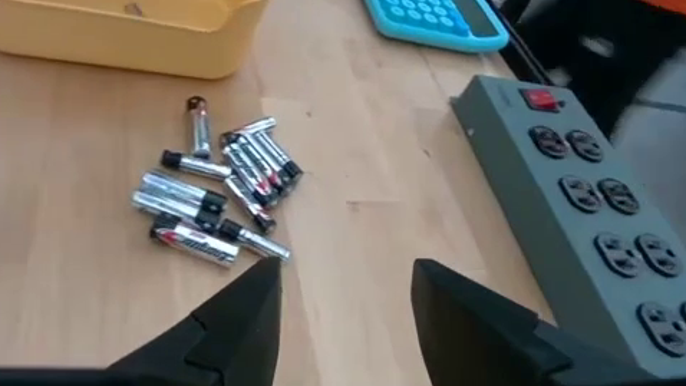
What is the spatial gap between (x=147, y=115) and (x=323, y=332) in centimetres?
18.0

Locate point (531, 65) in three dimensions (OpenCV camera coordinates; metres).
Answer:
(0.197, -0.134, 0.507)

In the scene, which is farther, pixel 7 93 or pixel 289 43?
pixel 289 43

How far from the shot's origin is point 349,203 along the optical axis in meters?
0.319

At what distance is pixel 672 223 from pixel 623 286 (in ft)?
7.078

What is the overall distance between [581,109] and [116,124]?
386mm

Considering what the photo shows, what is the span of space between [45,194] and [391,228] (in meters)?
0.210

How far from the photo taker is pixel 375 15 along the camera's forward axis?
0.466 m

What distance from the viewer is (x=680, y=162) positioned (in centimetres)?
247.7

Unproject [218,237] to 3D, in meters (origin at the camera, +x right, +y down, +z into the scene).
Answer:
(-0.070, 0.025, 0.257)

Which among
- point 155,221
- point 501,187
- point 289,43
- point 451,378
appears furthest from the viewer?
point 289,43

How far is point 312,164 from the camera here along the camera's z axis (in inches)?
12.96

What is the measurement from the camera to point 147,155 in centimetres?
28.0

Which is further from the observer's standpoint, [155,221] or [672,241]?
[672,241]

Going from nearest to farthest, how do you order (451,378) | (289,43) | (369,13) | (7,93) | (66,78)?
1. (451,378)
2. (7,93)
3. (66,78)
4. (289,43)
5. (369,13)

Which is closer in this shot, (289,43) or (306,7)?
(289,43)

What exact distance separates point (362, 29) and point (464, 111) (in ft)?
0.441

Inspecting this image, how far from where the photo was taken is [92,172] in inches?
10.16

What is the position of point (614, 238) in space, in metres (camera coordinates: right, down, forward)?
(0.183, 0.031, 0.331)

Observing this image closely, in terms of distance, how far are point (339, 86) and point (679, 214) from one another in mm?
2296

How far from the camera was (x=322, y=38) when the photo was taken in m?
0.433

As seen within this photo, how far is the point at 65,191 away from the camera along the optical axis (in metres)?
0.245

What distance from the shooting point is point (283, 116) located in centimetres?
34.7
